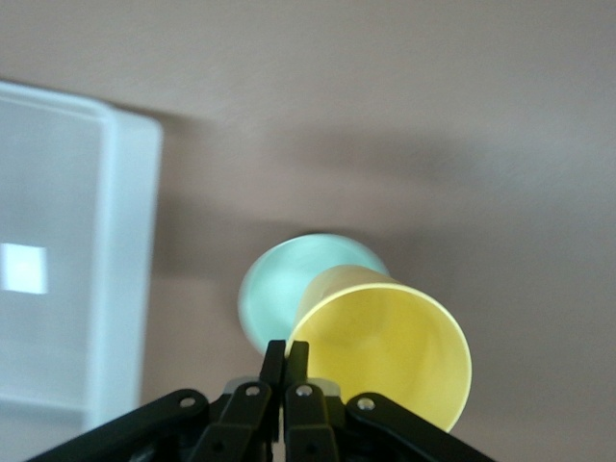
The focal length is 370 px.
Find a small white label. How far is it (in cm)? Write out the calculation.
Position in the image: (24, 262)
Opposite edges: (23, 245), (23, 292)
Span in the image = 292 - 245 = 47 px
Actual span ≈ 4.5 cm
Distance = focal length · actual span / span in the image = 370 · 4.5 / 47 = 35.4 cm
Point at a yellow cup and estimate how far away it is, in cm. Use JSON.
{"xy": [381, 337], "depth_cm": 23.0}
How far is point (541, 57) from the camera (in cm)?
29.8
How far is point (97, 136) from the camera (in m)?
0.307
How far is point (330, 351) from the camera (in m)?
0.230
